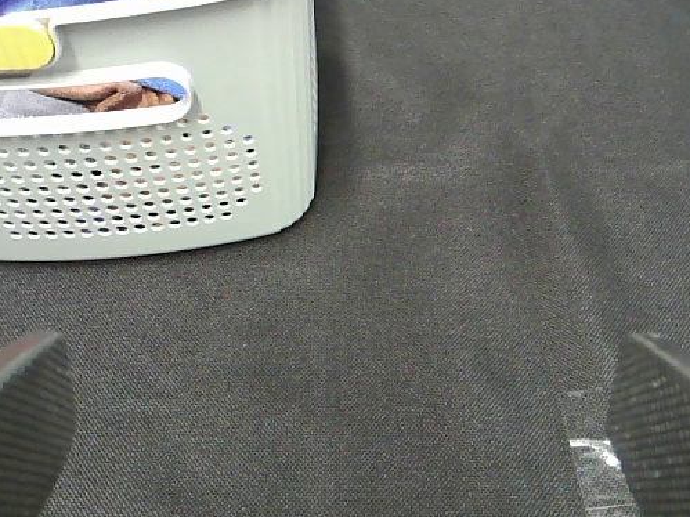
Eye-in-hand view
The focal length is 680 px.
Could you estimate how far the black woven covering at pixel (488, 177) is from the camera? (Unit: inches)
19 inches

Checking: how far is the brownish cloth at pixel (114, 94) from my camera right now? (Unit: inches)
18 inches

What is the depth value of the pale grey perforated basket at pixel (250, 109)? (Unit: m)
0.35 meters

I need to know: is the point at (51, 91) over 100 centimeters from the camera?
no

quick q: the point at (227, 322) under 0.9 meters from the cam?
yes

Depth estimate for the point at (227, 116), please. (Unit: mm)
345 millimeters

